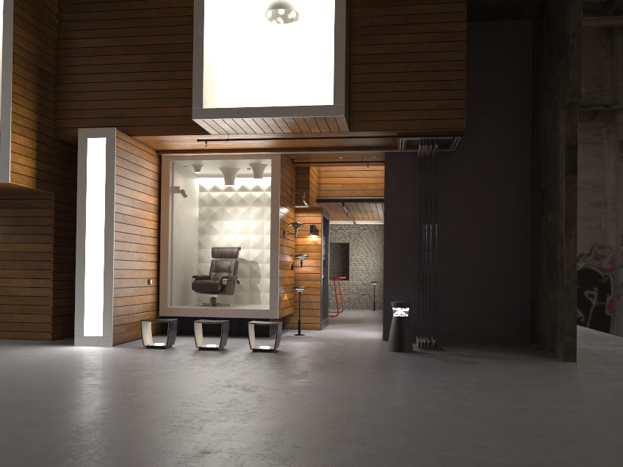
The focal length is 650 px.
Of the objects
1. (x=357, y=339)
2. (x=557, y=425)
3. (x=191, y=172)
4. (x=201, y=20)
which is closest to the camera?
(x=557, y=425)

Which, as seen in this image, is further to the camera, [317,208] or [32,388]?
[317,208]

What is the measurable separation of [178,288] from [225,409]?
21.5 ft

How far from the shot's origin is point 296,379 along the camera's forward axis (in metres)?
6.46

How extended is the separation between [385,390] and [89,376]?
2945 mm

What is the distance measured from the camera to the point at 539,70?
9.83 m

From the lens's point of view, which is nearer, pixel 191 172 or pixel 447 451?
pixel 447 451

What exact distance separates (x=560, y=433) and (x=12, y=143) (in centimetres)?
757

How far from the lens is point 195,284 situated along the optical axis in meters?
11.4

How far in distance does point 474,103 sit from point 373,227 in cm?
969

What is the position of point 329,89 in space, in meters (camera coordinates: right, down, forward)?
(0.27, -2.21, 10.12)

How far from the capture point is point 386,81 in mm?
9225

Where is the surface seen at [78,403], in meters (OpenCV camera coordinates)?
(-1.86, 1.36, 5.09)

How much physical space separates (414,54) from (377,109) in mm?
902

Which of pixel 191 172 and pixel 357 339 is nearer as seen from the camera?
pixel 357 339

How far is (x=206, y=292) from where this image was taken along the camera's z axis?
1166 cm

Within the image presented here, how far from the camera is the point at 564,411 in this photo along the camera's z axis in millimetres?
5119

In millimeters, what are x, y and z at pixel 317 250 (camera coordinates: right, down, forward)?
(102, 326, 12206)

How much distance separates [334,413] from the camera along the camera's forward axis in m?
4.88

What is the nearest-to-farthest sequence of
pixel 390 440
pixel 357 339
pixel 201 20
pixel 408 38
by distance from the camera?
pixel 390 440 → pixel 201 20 → pixel 408 38 → pixel 357 339

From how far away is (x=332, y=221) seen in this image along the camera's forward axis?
60.3 feet

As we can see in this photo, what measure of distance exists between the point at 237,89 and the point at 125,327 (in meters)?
4.05

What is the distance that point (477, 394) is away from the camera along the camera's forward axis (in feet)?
19.0
